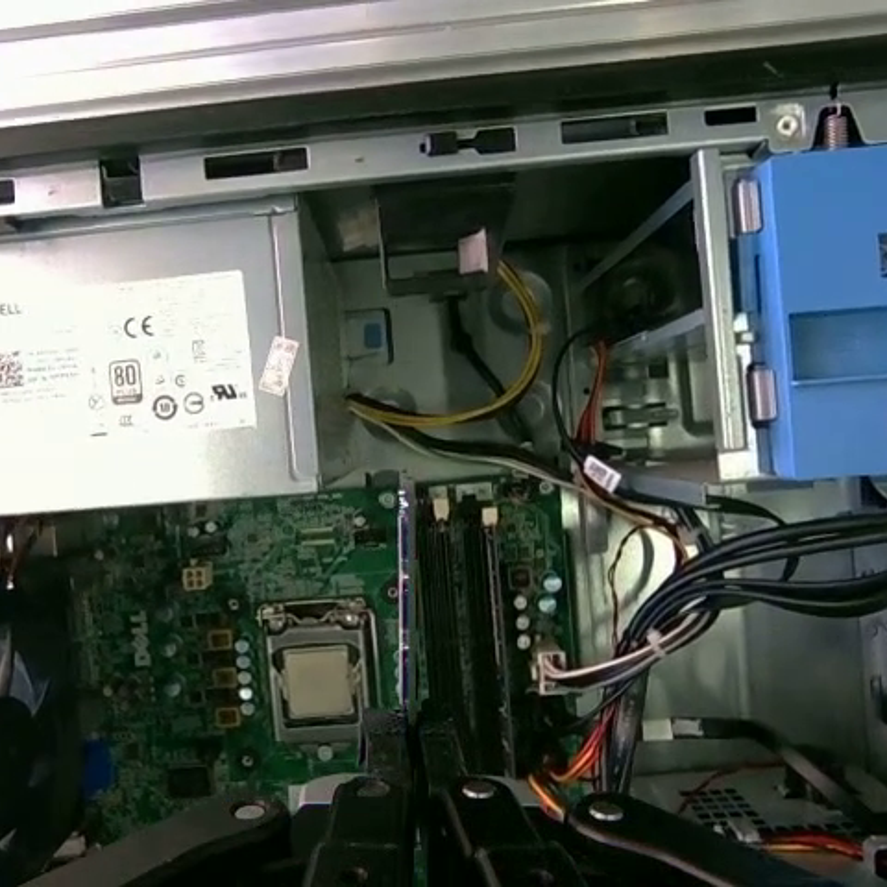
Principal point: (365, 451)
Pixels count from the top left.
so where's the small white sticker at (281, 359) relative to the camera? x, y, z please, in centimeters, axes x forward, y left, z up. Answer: (19.8, 2.3, 2.5)
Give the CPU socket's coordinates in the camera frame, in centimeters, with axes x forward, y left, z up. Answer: (33.6, 2.0, -8.7)
